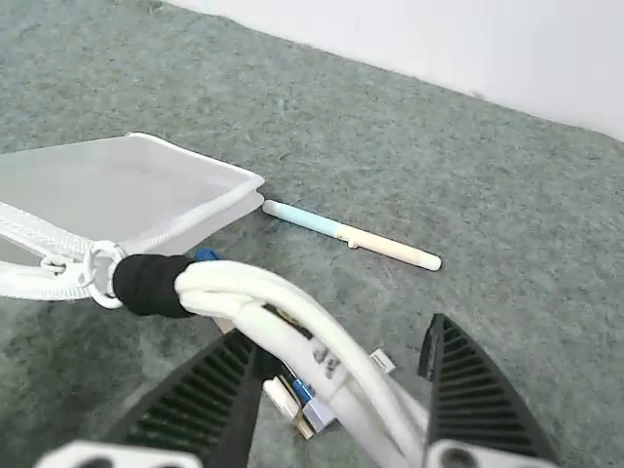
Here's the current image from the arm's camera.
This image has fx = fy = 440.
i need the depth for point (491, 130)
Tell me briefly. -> 18.0 inches or so.
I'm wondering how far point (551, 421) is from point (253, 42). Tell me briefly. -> Somewhere around 18.9 inches.
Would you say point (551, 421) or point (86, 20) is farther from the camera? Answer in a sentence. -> Point (86, 20) lies farther out.
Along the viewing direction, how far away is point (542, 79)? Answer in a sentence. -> Point (542, 79) sits about 18.9 inches away.
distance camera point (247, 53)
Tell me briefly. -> 20.2 inches from the camera.
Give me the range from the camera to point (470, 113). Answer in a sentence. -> The camera is 18.5 inches from point (470, 113).
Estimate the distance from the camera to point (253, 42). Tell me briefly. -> Roughly 20.6 inches.
